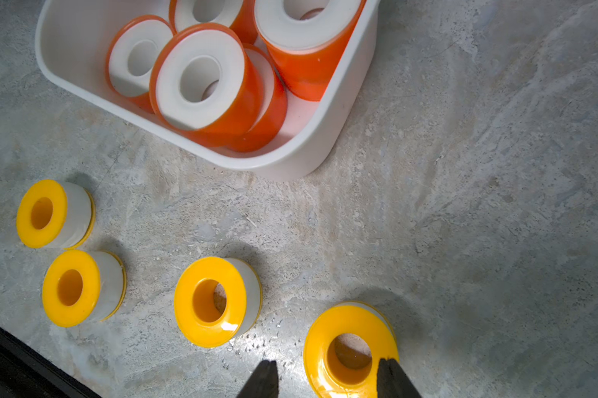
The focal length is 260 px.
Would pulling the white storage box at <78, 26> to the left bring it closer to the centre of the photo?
No

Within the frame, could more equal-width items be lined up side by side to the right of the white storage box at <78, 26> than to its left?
Yes

